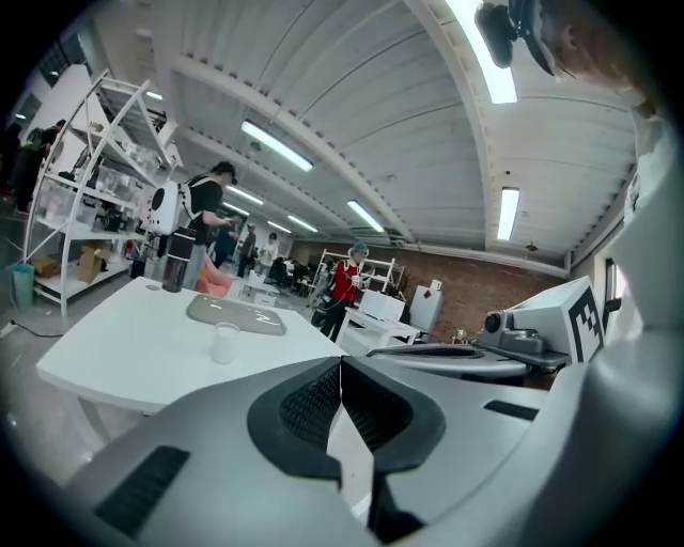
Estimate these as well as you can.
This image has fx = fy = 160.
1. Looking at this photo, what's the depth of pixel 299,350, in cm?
51
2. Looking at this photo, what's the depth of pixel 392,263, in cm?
379
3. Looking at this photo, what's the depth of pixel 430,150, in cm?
160
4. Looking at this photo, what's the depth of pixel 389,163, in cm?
213
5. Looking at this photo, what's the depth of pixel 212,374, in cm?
24
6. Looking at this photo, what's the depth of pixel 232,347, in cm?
31
